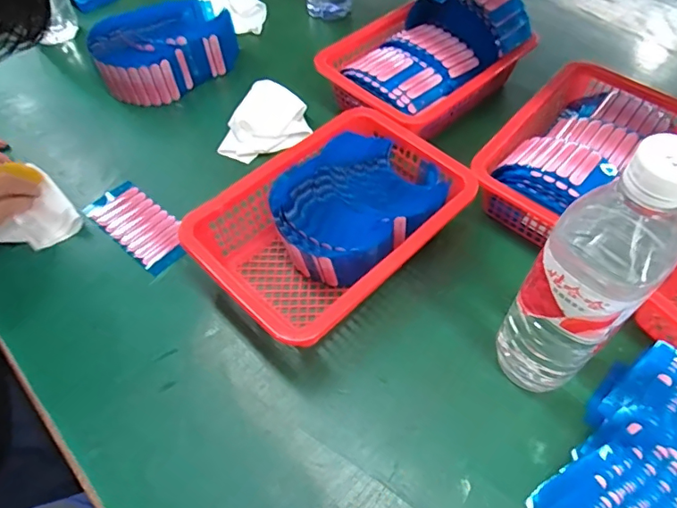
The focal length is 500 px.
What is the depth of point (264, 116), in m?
0.531
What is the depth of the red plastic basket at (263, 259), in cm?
44.1
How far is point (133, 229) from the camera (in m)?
0.470
